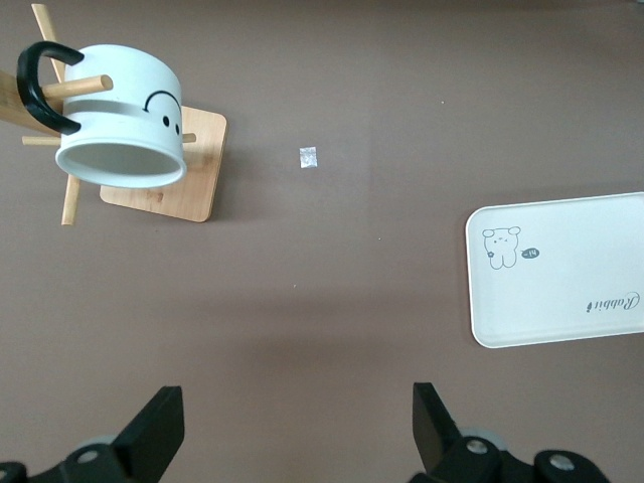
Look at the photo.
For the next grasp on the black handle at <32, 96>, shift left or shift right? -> left
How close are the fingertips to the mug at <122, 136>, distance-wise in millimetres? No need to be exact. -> 226 mm
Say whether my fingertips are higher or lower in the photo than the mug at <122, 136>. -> lower
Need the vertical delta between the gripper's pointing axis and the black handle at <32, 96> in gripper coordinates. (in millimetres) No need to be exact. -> up 152 mm
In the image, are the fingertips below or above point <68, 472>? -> above
